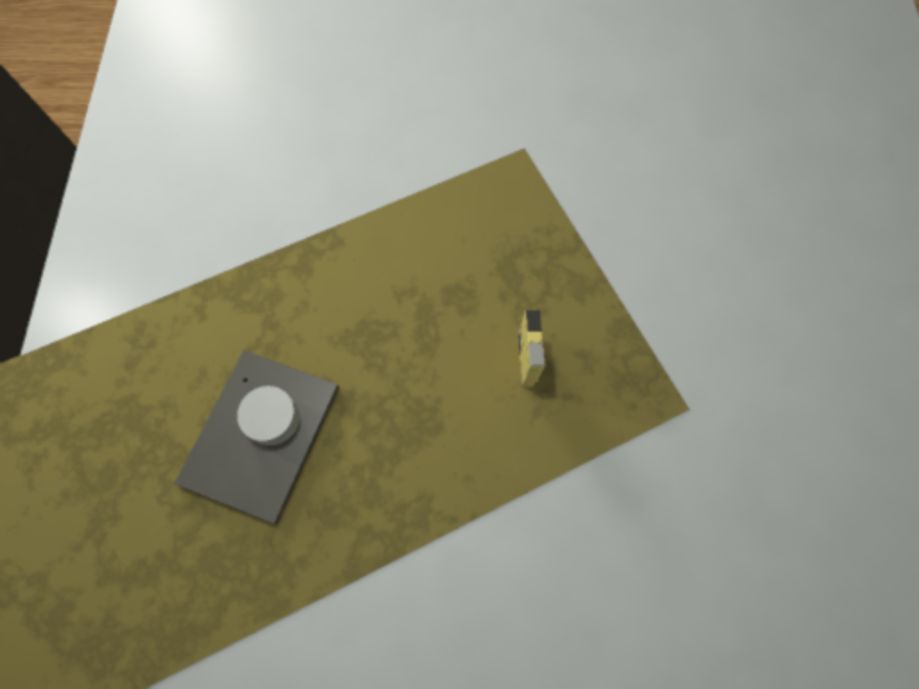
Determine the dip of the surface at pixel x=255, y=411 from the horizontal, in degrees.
0
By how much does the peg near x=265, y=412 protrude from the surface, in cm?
2.2
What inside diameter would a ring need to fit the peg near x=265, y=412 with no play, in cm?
4.6
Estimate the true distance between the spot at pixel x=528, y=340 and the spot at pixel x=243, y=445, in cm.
25.9
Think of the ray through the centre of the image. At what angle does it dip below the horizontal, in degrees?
70
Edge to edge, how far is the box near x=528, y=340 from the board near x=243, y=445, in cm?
16.5
